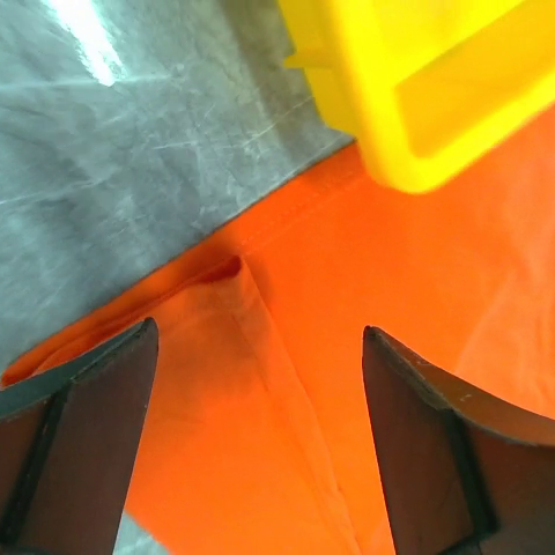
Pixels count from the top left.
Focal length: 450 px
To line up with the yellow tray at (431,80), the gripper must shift right.
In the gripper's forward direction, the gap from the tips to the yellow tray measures ten centimetres.
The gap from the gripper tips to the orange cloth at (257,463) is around fourteen centimetres.
